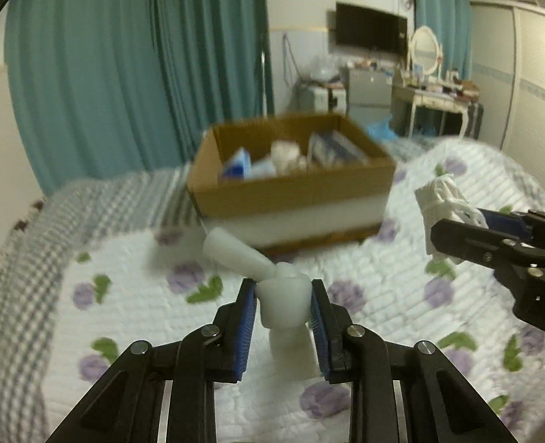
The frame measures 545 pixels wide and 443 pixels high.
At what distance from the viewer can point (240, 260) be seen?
124 millimetres

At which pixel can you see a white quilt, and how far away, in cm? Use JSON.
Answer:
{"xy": [398, 314], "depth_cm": 21.4}

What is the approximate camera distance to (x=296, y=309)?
0.356 feet

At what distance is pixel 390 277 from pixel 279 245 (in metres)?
0.135

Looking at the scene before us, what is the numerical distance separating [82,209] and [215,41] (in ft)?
6.079

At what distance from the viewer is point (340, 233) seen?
0.901ft

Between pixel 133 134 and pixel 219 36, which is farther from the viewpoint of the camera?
pixel 219 36

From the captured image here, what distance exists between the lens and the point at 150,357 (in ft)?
0.211

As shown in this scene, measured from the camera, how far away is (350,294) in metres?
0.238

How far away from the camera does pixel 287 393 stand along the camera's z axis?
170 millimetres

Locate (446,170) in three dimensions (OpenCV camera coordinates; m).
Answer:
(0.289, -0.087, 0.311)

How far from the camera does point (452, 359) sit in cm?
15.5

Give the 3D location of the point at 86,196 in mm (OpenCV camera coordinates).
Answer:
(-447, -62, 434)

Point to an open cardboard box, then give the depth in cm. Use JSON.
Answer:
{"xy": [295, 192], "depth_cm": 22.2}

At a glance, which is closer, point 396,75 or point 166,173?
point 166,173

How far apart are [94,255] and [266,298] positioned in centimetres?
30.9

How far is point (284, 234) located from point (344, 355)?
19.1 centimetres

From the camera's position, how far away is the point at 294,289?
0.112 m

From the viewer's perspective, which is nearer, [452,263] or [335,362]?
[335,362]

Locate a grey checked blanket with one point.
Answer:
(73, 230)
